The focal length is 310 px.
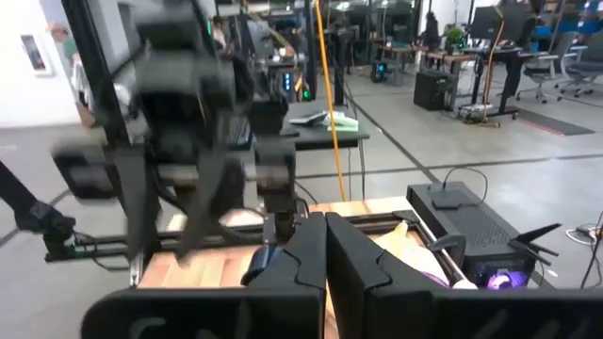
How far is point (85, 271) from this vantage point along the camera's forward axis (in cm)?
209.1

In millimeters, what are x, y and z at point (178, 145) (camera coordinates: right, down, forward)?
(-95, -22, 243)

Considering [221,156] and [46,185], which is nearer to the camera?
[221,156]

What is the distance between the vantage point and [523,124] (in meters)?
4.24

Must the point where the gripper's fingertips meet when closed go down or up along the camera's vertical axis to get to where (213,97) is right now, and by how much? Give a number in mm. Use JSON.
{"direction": "up", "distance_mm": 76}

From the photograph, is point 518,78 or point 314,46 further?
point 518,78

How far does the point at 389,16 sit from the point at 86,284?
242.49 inches

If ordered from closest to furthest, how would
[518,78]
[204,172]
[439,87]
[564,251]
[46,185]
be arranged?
[204,172], [564,251], [46,185], [518,78], [439,87]

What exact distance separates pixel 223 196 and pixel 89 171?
109mm

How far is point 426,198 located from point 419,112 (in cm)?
415.4

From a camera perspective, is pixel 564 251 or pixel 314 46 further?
pixel 564 251

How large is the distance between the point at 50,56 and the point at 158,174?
616.6 cm

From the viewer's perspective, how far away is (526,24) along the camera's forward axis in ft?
13.50

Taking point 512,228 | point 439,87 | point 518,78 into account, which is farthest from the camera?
point 439,87

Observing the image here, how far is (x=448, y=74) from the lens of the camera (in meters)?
5.04

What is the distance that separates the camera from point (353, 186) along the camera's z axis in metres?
2.96

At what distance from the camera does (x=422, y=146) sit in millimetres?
3790

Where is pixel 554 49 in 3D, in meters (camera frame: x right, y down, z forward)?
(4.343, -2.099, 5.189)

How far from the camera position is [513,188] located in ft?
9.04

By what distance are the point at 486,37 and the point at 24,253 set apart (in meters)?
5.87

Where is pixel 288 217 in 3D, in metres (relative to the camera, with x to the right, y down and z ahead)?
(-0.028, 0.118, 0.818)

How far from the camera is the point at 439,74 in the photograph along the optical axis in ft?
16.62

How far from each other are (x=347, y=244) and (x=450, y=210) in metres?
1.33

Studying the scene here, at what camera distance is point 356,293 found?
6.9 cm

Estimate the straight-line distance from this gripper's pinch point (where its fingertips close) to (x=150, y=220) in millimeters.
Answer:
148

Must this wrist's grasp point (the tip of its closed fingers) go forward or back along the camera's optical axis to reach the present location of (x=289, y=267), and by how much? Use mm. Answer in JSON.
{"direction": "back", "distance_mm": 42}

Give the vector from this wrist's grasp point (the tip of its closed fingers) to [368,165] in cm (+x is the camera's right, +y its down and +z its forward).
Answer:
(75.3, -10.0, 327.4)
